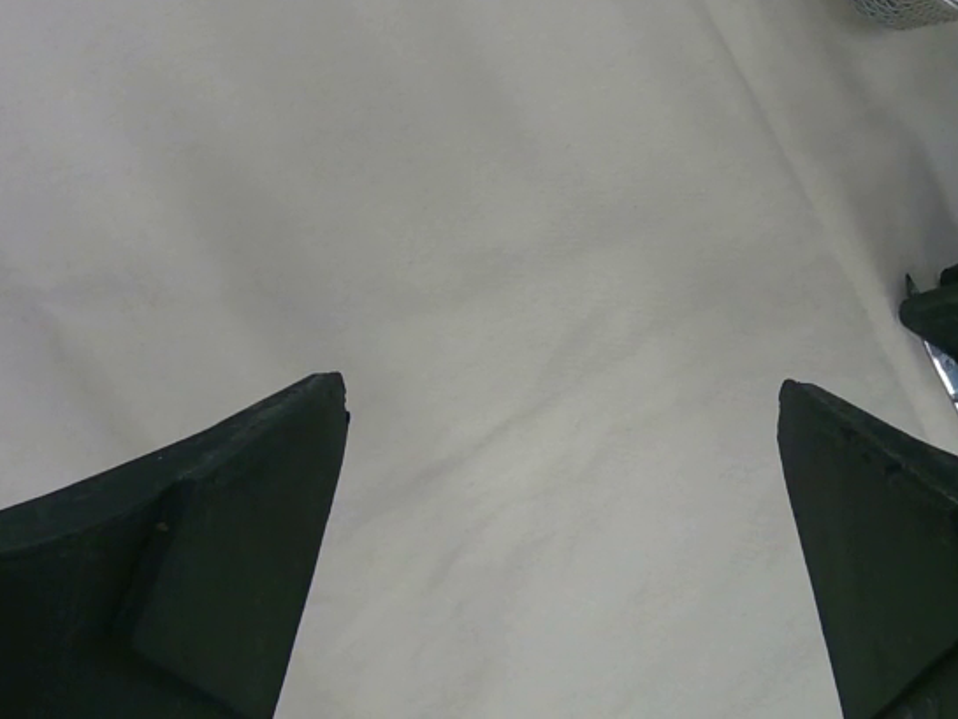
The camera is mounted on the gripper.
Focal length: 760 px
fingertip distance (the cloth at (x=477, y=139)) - 19 cm
